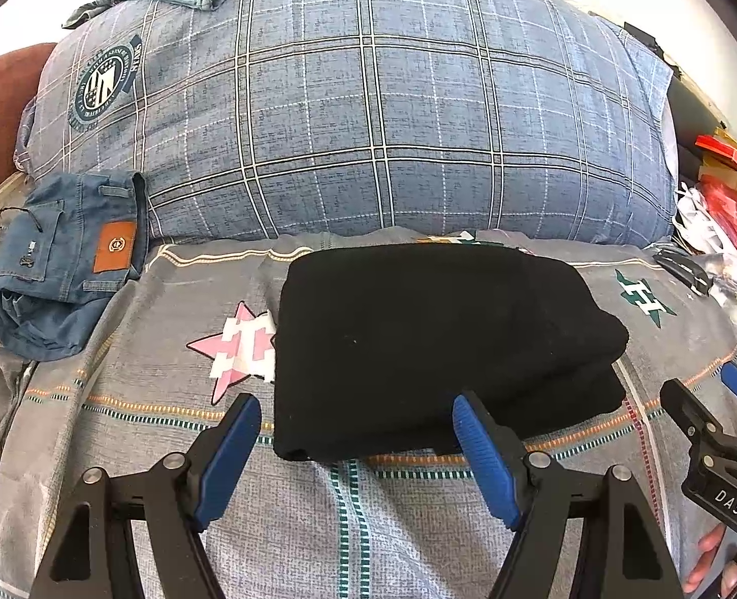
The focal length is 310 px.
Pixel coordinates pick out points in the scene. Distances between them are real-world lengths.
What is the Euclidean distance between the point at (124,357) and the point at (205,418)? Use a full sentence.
The distance from the point at (124,357) to the point at (205,418) is 10.9 centimetres.
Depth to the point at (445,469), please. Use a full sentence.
The camera sees the point at (445,469) at a depth of 15.3 centimetres.
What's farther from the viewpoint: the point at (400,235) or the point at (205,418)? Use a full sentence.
Of the point at (400,235) and the point at (205,418), the more distant from the viewpoint is the point at (400,235).
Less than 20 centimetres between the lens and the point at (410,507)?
Yes.
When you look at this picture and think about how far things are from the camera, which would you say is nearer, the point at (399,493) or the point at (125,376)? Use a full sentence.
Depth-wise, of the point at (399,493) and the point at (125,376), the nearer is the point at (399,493).
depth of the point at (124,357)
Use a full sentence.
As far as I can tell, the point at (124,357) is 20.4 centimetres from the camera.
